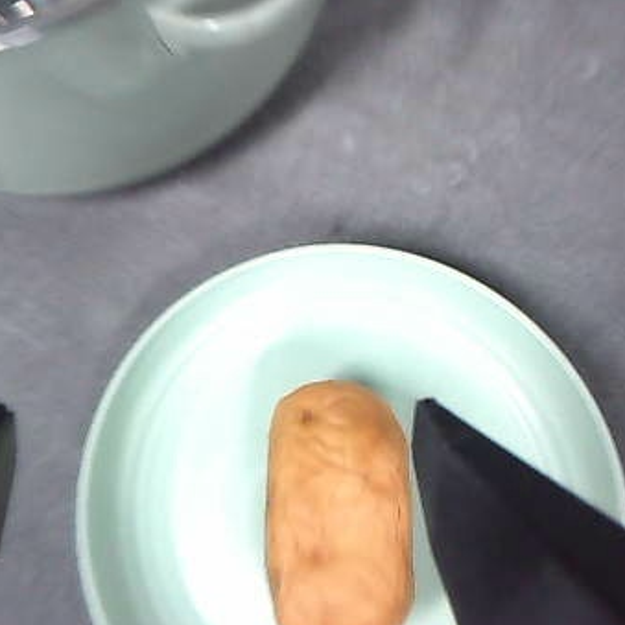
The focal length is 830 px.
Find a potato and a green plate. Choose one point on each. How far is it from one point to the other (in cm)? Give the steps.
Potato: pixel (336, 509), depth ~ 28.0 cm
Green plate: pixel (386, 319), depth ~ 33.9 cm
Offset across the image ~ 6.4 cm
Depth offset = 33.9 - 28.0 = 5.9 cm
Straight-line distance = sqrt(offset across the image**2 + depth offset**2) = sqrt(6.4**2 + 5.9**2) = 8.7 cm
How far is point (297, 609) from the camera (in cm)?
27.8
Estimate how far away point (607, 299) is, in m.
0.333
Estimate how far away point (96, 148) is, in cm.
32.8
